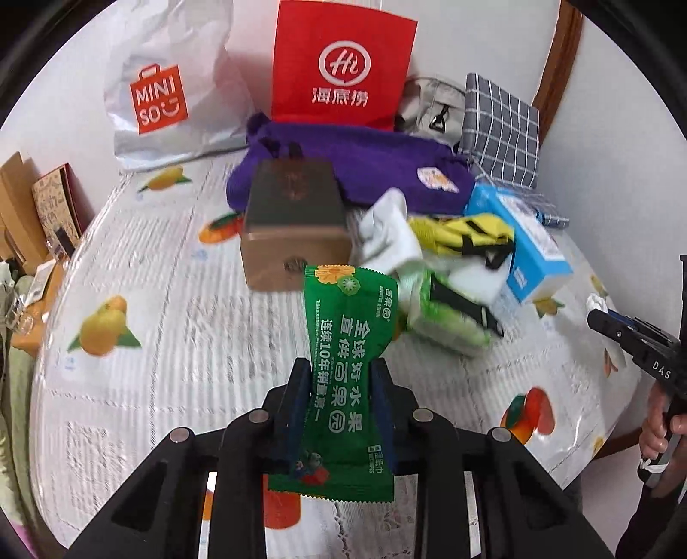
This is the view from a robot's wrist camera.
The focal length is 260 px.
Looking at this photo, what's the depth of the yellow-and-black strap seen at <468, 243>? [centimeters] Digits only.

19

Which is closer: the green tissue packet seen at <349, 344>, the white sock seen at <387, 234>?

green tissue packet

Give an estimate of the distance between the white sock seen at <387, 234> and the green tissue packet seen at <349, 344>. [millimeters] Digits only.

114

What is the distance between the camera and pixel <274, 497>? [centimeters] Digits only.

13

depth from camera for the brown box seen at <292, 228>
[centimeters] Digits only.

18

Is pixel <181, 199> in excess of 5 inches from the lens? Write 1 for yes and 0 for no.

1

